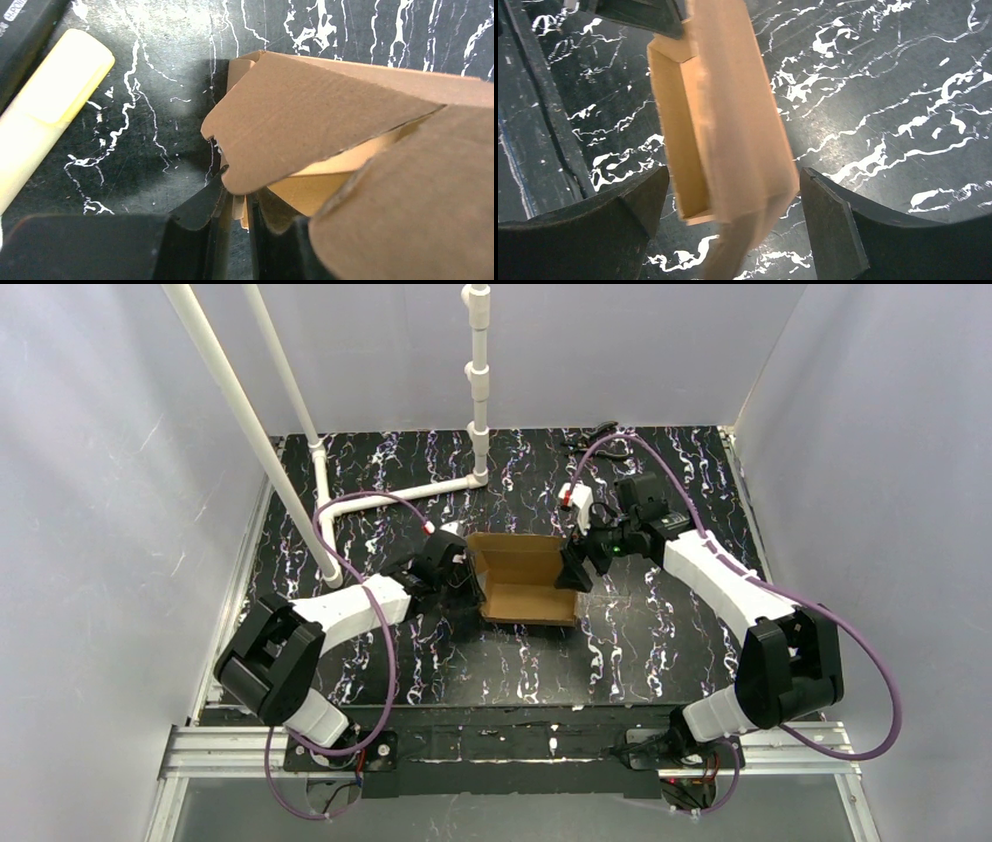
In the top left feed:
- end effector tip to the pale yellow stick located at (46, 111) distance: 101 mm.
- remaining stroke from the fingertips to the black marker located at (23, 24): 25 mm.
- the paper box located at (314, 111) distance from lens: 93 mm.
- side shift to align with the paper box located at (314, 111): Right: 29 mm.
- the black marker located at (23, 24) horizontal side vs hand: Left.
